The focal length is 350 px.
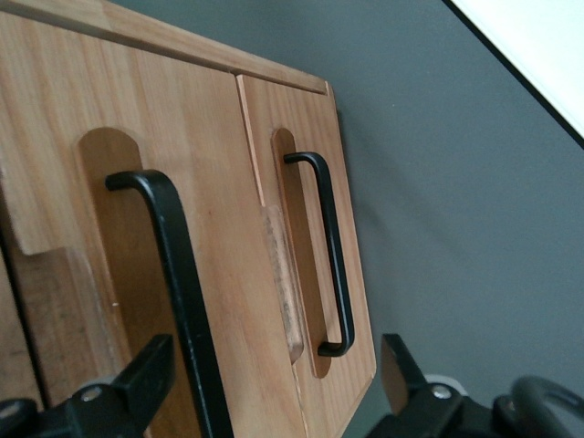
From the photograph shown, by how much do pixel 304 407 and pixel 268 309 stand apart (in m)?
0.088

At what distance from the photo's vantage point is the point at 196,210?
0.657 feet

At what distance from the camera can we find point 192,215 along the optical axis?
198 mm

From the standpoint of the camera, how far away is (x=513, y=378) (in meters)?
0.348

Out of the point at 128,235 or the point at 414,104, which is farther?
the point at 414,104

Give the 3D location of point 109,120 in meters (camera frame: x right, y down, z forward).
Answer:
(-0.086, -0.046, 0.161)

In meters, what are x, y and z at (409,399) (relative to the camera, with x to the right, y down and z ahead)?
(0.032, 0.052, 0.100)

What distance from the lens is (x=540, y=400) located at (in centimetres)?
8.7

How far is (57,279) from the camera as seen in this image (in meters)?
0.134

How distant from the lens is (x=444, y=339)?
1.233 ft

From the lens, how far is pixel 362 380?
14.69 inches

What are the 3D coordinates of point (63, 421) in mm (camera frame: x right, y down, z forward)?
(-61, 53, 92)

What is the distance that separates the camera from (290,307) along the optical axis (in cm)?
27.3

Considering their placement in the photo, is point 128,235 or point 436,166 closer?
point 128,235

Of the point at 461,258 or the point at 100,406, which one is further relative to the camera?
the point at 461,258

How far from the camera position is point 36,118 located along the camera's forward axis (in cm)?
13.5

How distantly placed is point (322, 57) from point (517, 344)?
35.6cm

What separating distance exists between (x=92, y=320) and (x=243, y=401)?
112mm

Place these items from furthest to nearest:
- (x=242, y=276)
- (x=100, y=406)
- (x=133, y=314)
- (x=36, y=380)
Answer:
(x=242, y=276)
(x=133, y=314)
(x=36, y=380)
(x=100, y=406)

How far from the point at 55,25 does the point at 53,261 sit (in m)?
0.099

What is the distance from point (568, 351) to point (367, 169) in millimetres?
254

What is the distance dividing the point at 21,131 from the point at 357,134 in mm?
310

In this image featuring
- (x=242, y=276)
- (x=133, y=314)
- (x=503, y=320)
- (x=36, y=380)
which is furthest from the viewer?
(x=503, y=320)
